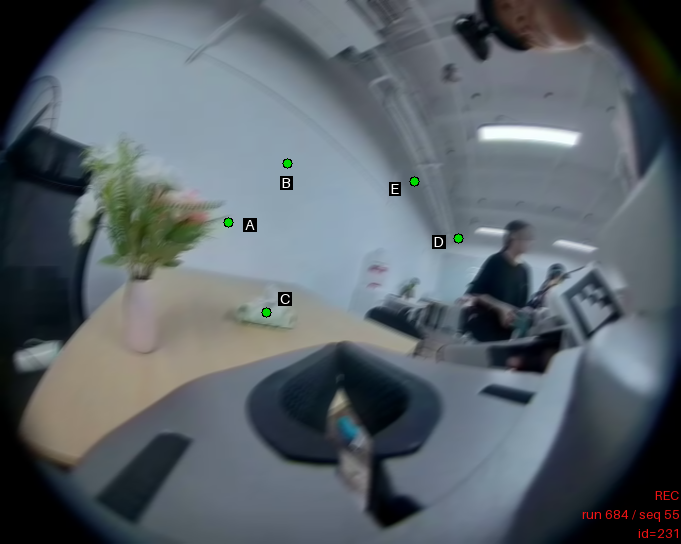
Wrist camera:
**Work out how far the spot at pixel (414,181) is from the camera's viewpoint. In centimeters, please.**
269.1 cm

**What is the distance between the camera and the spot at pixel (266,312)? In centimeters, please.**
42.8 cm

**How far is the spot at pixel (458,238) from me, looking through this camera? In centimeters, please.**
420.5 cm

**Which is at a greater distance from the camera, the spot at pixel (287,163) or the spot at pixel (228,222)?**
the spot at pixel (287,163)

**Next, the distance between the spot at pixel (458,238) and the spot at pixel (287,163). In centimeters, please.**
512.7 cm

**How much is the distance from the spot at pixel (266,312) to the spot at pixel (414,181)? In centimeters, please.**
334.2 cm

